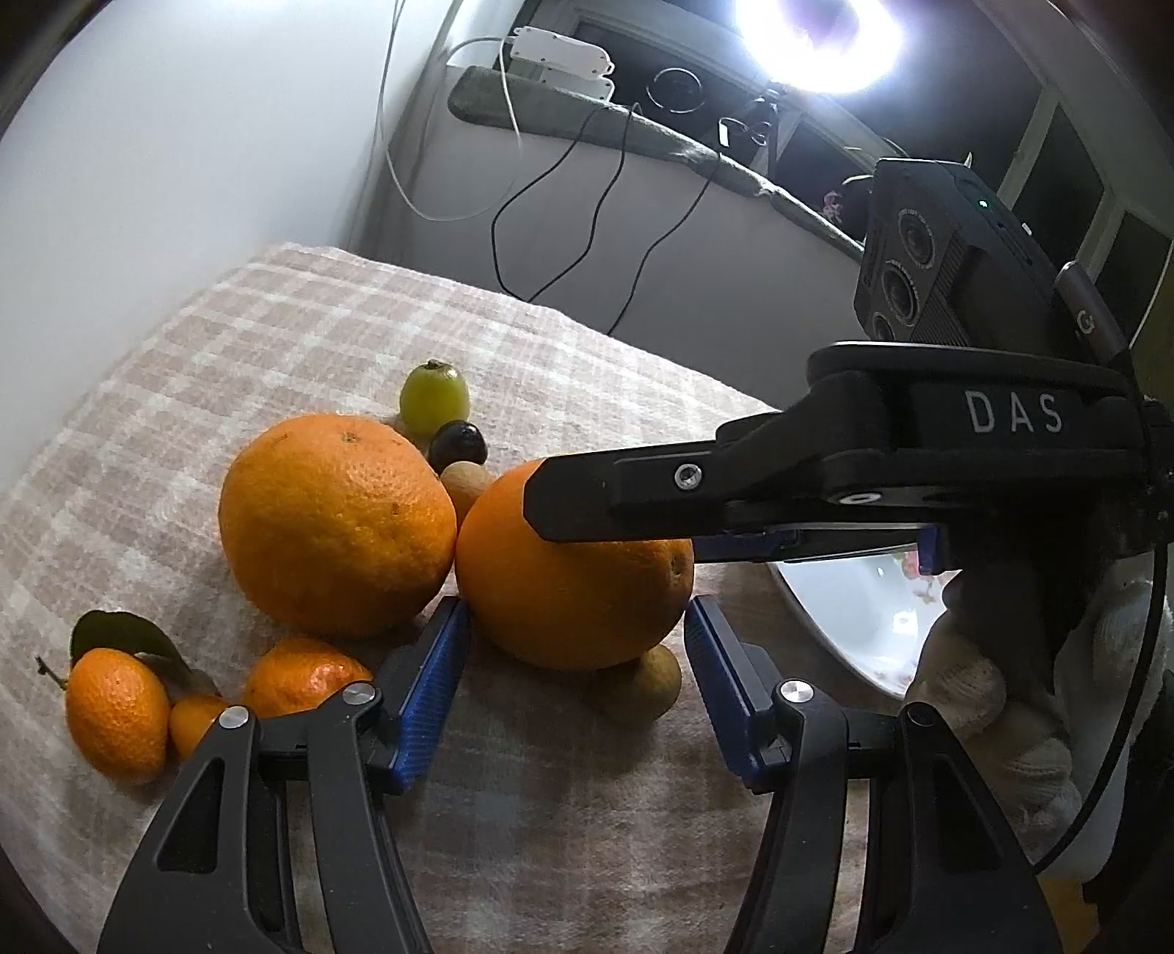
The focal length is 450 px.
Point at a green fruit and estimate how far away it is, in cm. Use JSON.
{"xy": [434, 395], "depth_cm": 18.8}
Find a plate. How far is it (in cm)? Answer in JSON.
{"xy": [874, 610], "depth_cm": 22.9}
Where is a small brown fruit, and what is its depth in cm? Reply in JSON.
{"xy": [633, 693], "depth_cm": 12.7}
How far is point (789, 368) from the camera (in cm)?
64.9
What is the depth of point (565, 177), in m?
0.461
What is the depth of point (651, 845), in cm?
10.9
